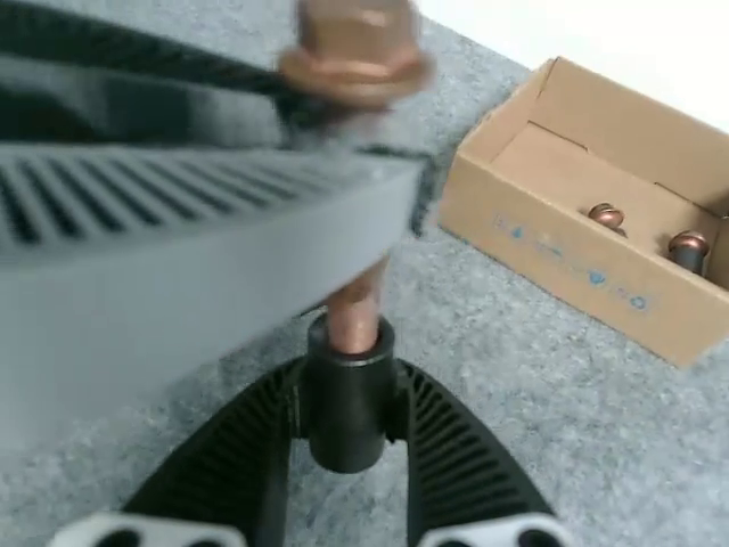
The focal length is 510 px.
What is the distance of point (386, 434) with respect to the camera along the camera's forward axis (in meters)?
0.123

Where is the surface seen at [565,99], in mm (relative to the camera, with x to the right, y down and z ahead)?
(130, -120, 355)

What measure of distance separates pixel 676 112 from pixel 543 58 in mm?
146

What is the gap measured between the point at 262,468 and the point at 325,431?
29 millimetres

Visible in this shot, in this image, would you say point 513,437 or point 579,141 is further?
point 579,141

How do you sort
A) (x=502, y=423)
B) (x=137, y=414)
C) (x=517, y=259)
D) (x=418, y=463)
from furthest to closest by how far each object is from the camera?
(x=517, y=259)
(x=502, y=423)
(x=137, y=414)
(x=418, y=463)

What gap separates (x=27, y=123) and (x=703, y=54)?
0.427 meters

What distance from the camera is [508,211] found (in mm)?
258

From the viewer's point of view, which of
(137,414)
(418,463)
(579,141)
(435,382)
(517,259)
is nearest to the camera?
(418,463)

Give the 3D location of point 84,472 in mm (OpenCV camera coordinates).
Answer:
(-104, 71, 184)

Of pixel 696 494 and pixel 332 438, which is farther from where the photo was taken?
pixel 696 494

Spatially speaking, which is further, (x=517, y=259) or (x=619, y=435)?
(x=517, y=259)

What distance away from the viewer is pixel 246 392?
10.8cm

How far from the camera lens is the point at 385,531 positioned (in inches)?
7.42

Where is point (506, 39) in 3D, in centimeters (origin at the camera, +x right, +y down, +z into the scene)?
(11.1, -20.1, 44.2)

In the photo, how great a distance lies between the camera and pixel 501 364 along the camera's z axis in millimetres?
242

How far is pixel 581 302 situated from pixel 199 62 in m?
0.226

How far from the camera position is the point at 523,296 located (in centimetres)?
27.3

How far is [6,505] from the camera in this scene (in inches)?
6.80

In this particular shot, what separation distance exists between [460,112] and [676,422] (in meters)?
0.247

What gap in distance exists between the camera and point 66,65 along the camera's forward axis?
0.270ft

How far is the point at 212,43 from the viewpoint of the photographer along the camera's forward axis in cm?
38.0

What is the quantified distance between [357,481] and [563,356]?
0.119m
